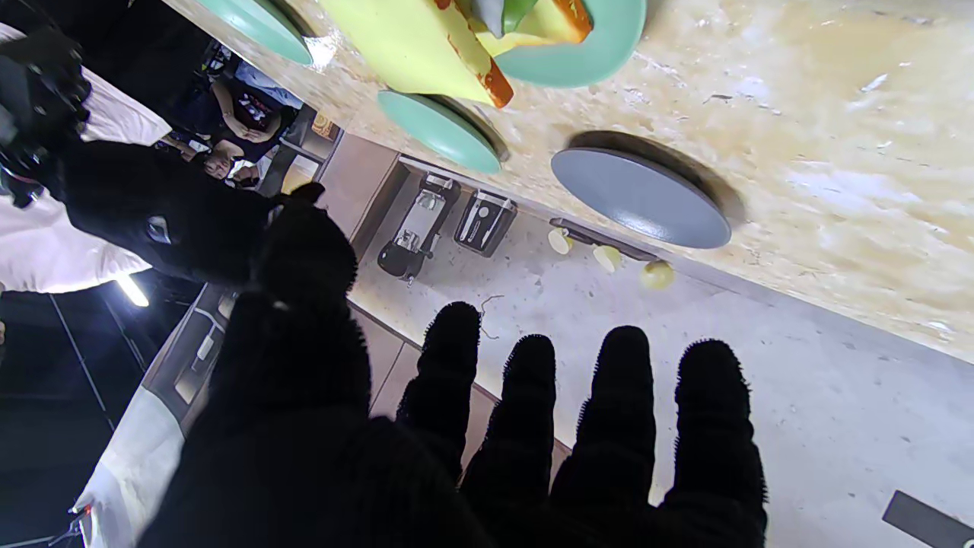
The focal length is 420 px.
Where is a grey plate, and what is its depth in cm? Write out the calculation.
Position in the image: (627, 187)
Edge pixels: (555, 155), (729, 236)
Size in pixels = √((729 − 555)² + (236 − 155)²) = 192 px
Actual size ≈ 17.0 cm
Depth = focal length × actual size ÷ size in pixels = 420 × 17.0 ÷ 192 = 37.2 cm
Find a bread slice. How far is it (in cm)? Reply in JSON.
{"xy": [556, 23], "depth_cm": 21.8}
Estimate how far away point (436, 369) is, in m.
0.129
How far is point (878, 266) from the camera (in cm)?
32.2
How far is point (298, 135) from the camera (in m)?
1.007
